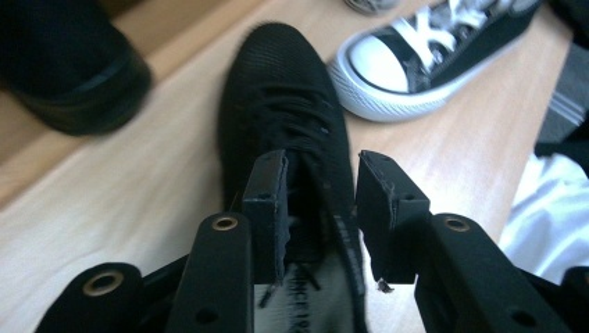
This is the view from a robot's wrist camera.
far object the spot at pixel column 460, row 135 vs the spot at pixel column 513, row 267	the spot at pixel column 460, row 135
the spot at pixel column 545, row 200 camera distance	270 mm
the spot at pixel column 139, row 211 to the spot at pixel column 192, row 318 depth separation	167 mm
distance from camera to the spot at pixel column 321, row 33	306 mm
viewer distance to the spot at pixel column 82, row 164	223 mm
